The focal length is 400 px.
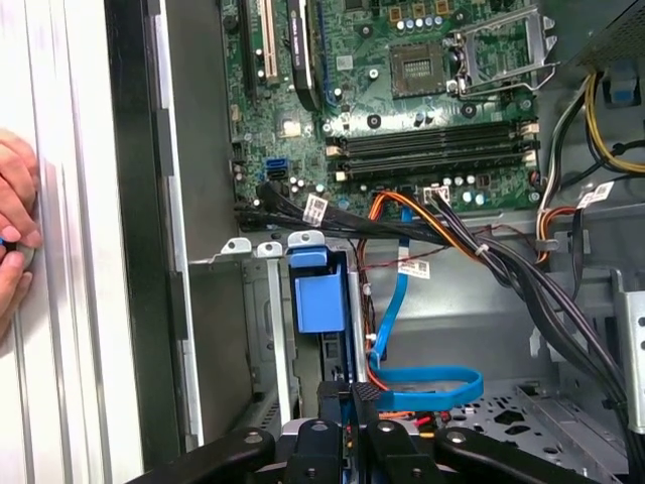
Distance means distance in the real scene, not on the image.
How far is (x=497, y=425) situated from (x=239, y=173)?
0.885 feet

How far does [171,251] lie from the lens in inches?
7.29

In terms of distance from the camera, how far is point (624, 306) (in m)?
0.171

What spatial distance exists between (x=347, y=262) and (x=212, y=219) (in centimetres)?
10.6

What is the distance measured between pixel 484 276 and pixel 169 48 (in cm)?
28.1

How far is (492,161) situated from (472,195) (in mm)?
29

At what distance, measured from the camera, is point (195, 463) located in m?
0.096

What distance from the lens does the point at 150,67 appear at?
0.600 ft

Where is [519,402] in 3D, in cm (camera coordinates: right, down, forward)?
(15.4, 12.0, 30.6)

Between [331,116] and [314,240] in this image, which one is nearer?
[314,240]

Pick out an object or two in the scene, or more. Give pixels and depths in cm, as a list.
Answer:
- table rail [60, 304]: 37.8 cm
- motherboard [403, 91]: 32.1 cm
- drive cage [264, 334]: 35.0 cm

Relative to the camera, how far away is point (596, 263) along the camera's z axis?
24.7 cm

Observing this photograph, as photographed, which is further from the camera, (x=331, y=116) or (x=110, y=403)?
(x=110, y=403)

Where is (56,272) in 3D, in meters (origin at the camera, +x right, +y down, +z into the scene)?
(-0.252, 0.024, 0.378)

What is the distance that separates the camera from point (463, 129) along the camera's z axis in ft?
1.025

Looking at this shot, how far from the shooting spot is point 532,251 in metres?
0.318

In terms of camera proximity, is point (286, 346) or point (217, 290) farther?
point (217, 290)

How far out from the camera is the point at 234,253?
19.3cm
